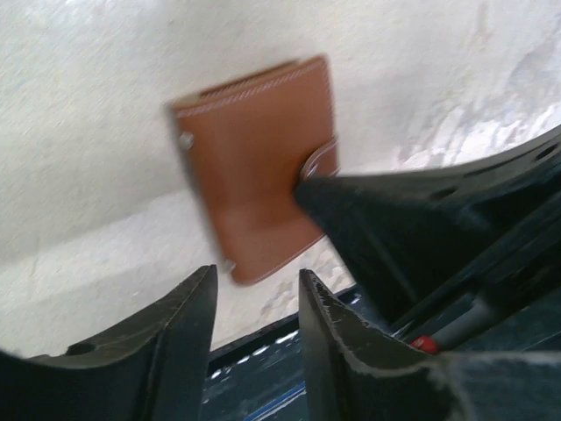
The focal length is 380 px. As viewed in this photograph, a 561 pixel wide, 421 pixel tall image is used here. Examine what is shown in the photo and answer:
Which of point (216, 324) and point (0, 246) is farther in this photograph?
point (216, 324)

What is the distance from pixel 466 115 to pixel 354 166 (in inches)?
5.05

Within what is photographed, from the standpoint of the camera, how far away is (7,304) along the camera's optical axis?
0.15m

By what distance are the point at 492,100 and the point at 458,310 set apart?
26.4cm

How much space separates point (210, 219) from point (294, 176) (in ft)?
0.16

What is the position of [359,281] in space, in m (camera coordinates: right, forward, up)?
(0.036, 0.170, -0.032)

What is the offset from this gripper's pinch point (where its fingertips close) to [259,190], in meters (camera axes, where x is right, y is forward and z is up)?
(-0.001, 0.043, 0.035)

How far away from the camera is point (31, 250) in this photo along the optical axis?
0.15 metres

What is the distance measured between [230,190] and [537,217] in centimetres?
12.3

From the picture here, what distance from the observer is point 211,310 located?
0.13m

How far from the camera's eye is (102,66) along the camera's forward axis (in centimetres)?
14.1

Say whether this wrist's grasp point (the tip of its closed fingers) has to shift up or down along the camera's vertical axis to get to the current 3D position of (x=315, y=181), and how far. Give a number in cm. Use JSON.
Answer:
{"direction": "up", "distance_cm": 3.9}

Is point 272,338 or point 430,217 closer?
point 430,217

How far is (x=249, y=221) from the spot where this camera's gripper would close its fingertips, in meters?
0.05

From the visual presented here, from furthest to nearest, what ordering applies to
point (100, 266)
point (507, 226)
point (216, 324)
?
point (216, 324)
point (100, 266)
point (507, 226)

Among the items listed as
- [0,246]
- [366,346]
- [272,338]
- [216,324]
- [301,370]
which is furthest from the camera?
[301,370]

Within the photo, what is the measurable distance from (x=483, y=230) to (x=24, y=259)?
0.17 meters

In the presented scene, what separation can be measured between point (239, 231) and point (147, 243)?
0.05 metres

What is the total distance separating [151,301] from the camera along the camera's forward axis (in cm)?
19.4

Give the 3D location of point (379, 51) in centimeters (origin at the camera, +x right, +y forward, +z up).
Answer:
(5.9, 22.4, 9.4)

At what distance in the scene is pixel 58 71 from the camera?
13.3cm

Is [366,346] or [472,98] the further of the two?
[472,98]

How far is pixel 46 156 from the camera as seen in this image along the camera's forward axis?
141mm

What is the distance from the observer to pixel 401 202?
14.8 centimetres

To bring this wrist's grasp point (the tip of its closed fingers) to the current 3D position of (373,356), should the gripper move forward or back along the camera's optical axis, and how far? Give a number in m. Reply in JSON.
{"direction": "back", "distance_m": 0.079}

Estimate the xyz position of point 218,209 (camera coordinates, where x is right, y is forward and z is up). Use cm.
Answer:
(-3.0, 18.5, 0.1)

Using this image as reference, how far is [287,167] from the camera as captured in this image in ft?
0.64
